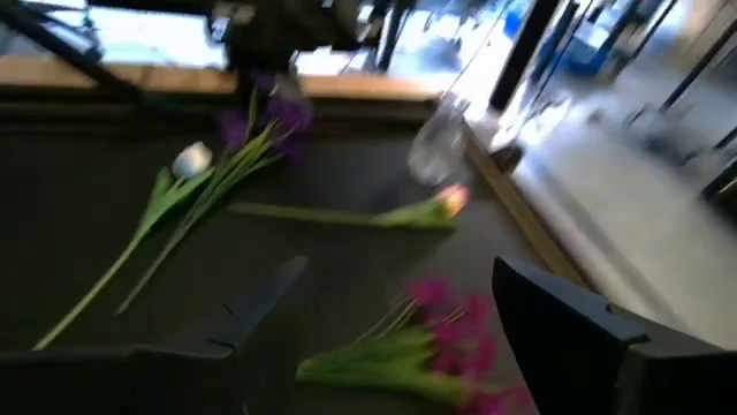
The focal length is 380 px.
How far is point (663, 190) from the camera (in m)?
2.495
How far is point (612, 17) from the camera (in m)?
3.589
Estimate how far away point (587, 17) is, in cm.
370.1
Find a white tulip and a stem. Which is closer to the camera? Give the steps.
White tulip: pixel (192, 160), depth ~ 46.2 cm
Stem: pixel (73, 315), depth ~ 32.9 cm
Depths: 32.9 < 46.2
Answer: stem
